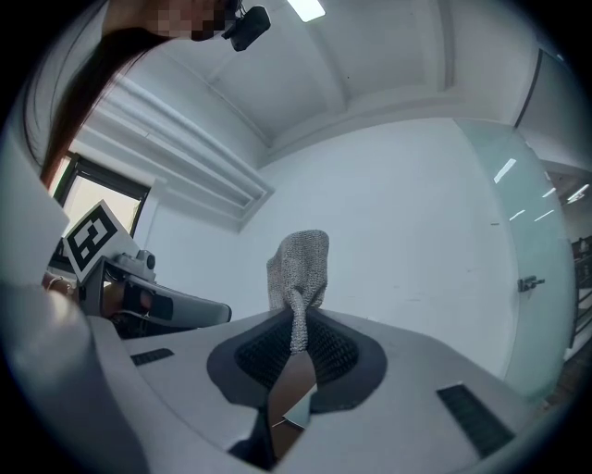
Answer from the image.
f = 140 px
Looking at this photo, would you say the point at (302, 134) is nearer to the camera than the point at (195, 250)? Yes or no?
no

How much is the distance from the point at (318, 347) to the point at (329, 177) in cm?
138 cm

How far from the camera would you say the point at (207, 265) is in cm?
133 cm

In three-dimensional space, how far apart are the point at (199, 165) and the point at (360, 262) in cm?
166 cm

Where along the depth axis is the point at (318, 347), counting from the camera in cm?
8 cm

